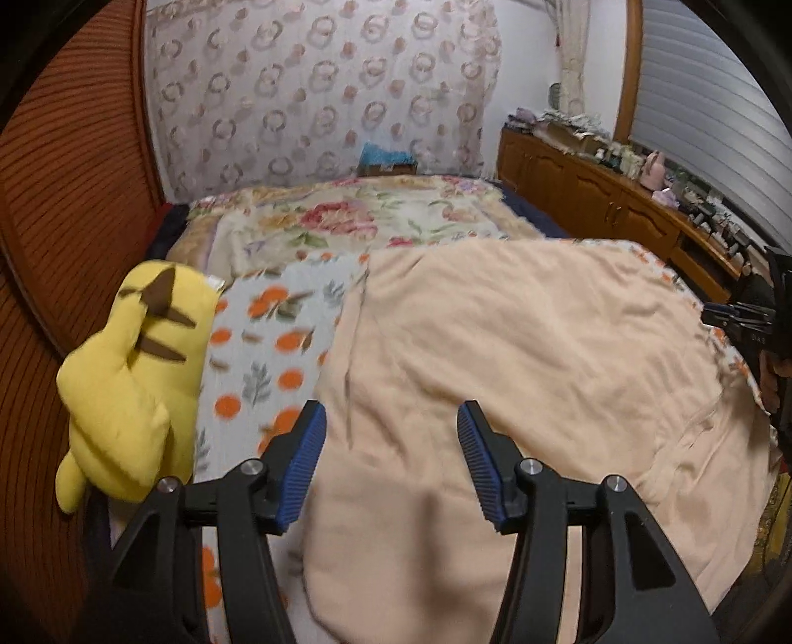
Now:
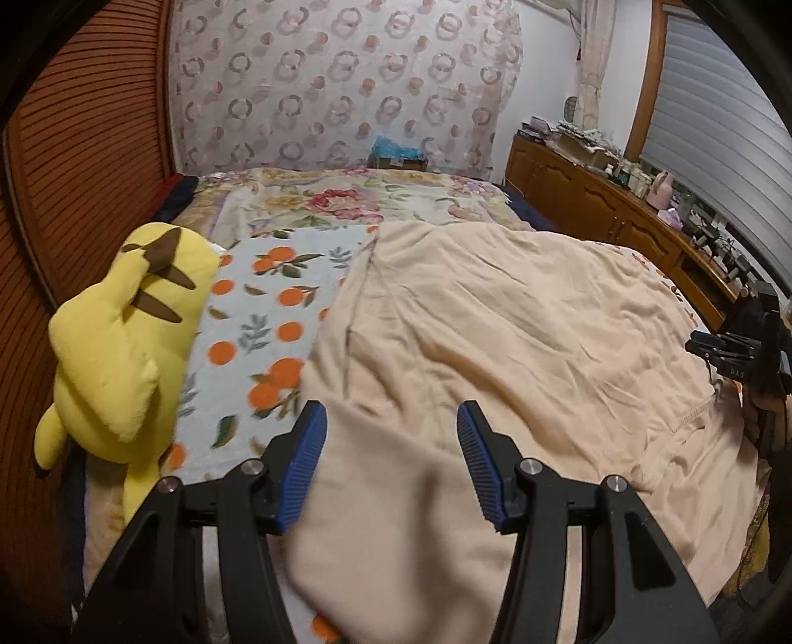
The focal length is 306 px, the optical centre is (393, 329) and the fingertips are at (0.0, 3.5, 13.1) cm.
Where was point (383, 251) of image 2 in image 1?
[375, 286]
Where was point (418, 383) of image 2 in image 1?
[418, 427]
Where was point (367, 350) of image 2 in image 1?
[366, 398]
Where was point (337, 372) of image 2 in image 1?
[339, 421]
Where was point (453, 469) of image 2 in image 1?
[455, 505]
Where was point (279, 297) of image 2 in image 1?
[277, 343]
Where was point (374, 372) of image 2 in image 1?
[375, 418]
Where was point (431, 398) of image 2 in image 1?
[432, 440]
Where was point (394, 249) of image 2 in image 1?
[386, 282]
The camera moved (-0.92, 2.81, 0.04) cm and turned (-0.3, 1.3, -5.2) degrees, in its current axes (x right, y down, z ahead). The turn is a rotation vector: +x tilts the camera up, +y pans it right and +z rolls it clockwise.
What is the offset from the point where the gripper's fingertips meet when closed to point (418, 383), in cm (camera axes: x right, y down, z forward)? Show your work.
Same point in image 1: (418, 427)
Lens distortion: small
Without the rotation = (418, 427) rotated by (0.3, -1.3, 5.2) degrees = (402, 427)
Shift in y = 427 − 383 = 44 px
Pixels from centre = 427 − 329 = 98 px
Depth = (focal length × move down − pixels from centre × move ahead) ÷ shift = (306 × 2.81 − 98 × 0.04) ÷ 44 = (859.86 − 3.92) ÷ 44 = 855.94 ÷ 44 = 19.5 cm
Right of the camera = (x − centre x) × depth ÷ focal length = (418 − 393) × 19.5 ÷ 306 = 1.6 cm
Down from the camera = (y − centre y) × depth ÷ focal length = (383 − 329) × 19.5 ÷ 306 = 3.4 cm
From the fingertips = (right, down, depth) − fingertips = (1.6, 3.4, 19.5) − (0.0, 3.5, 13.1) = (1.6, -0.1, 6.4) cm
Between the fingers? no
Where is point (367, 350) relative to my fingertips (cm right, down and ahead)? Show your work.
Same point in image 1: (366, 398)
Lens distortion: small
Without the rotation = (366, 398) rotated by (0.3, -1.3, 5.2) degrees = (353, 393)
Shift in y = 393 − 350 = 43 px
Pixels from centre = 393 − 329 = 64 px
Depth = (focal length × move down − pixels from centre × move ahead) ÷ shift = (306 × 2.81 − 64 × 0.04) ÷ 43 = (859.86 − 2.56) ÷ 43 = 857.3 ÷ 43 = 19.9 cm
Right of the camera = (x − centre x) × depth ÷ focal length = (367 − 393) × 19.9 ÷ 306 = -1.7 cm
Down from the camera = (y − centre y) × depth ÷ focal length = (350 − 329) × 19.9 ÷ 306 = 1.4 cm
From the fingertips = (right, down, depth) − fingertips = (-1.7, 1.4, 19.9) − (0.0, 3.5, 13.1) = (-1.7, -2.1, 6.8) cm
Between the fingers? no
